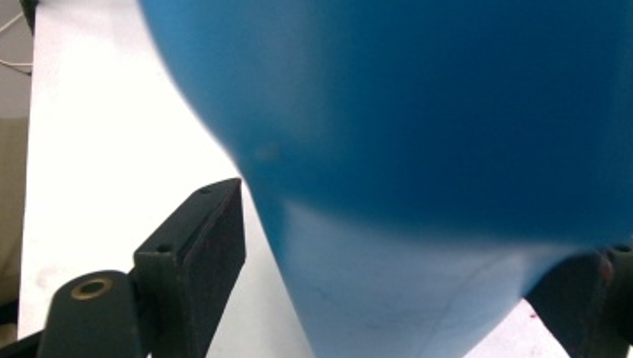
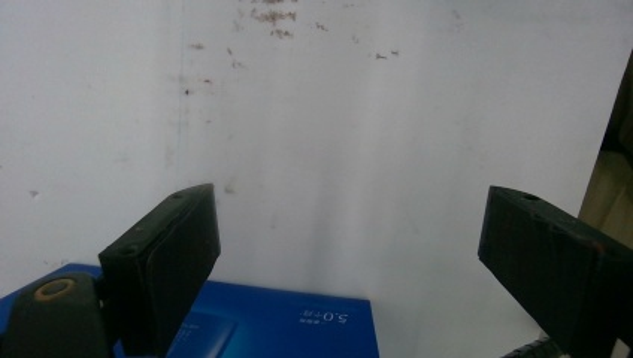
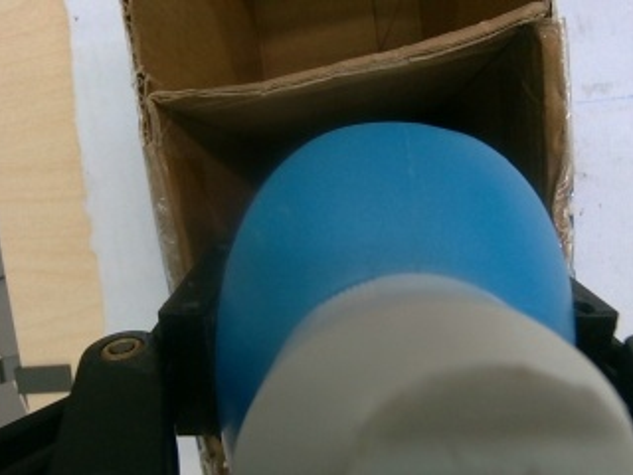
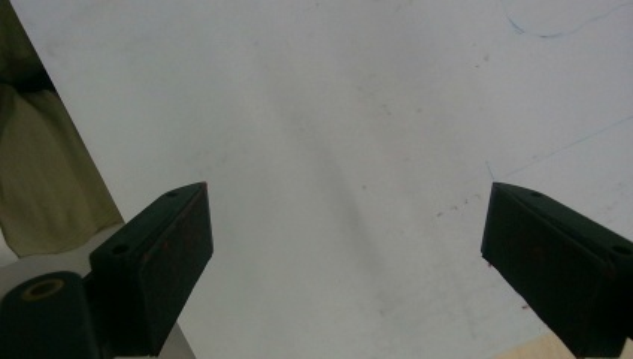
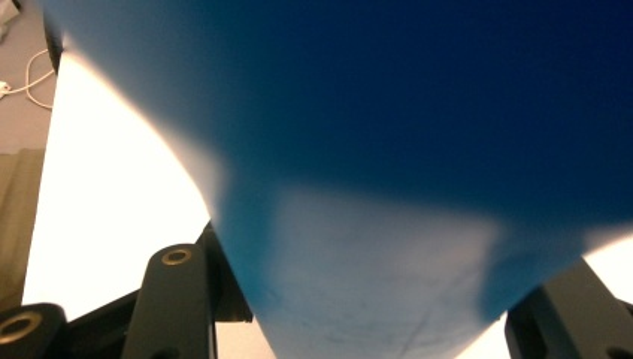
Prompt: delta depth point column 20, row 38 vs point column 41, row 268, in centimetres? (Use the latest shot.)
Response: My estimate is 134.1cm.

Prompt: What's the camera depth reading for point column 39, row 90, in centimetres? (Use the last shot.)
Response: It's about 129.1cm away.

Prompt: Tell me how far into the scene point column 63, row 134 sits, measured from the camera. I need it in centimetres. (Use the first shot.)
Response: It's about 23.0cm away.

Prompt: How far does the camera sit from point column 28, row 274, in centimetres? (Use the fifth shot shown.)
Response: I'd estimate 16.8cm.

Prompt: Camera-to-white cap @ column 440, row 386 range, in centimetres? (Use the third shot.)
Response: 5.2cm or so.

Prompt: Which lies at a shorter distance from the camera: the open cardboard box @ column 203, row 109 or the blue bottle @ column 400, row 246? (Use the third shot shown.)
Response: The nearer one is the blue bottle.

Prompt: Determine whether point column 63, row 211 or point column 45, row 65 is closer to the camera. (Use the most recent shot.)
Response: Point column 63, row 211 is closer.

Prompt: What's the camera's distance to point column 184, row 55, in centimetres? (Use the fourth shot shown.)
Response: Approximately 22.1cm.

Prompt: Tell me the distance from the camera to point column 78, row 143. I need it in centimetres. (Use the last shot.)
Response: Estimated at 22.2cm.

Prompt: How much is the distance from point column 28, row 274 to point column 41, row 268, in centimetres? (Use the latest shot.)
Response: Best guess: 0.6cm.

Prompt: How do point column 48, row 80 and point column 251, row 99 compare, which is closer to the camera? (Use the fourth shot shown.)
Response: Point column 251, row 99 is closer.

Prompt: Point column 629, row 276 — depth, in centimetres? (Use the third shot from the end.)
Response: 25.1cm or so.

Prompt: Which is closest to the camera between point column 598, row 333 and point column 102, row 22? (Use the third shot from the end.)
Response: The nearer one is point column 598, row 333.

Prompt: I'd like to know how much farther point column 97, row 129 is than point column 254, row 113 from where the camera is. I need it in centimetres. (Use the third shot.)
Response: About 15.8cm.

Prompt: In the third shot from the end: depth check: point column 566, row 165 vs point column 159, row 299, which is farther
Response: point column 159, row 299

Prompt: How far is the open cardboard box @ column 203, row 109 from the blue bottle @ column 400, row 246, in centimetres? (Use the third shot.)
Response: That's roughly 7.0cm.

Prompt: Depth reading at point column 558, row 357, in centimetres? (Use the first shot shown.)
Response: It's 15.1cm away.

